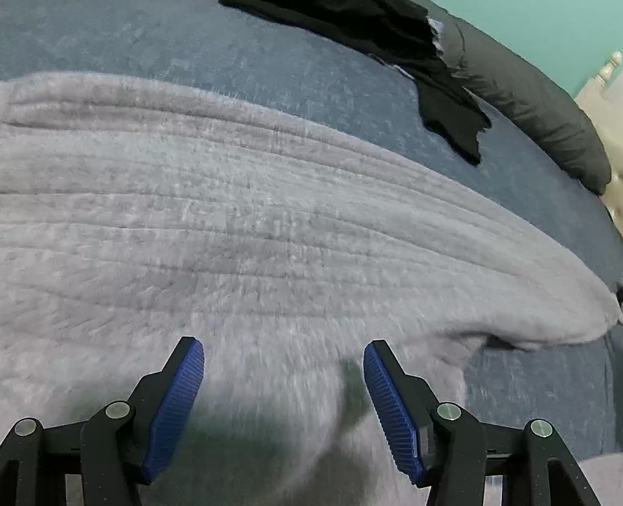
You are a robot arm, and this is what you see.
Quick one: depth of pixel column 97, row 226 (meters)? Roughly 0.128 m
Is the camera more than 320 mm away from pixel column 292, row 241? No
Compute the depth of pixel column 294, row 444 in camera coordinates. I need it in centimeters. Roughly 11.3 cm
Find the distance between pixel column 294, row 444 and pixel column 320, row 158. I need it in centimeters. Roughly 18.5 cm
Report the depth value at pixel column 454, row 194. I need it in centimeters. Roughly 30.1 cm
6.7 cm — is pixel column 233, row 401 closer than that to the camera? No
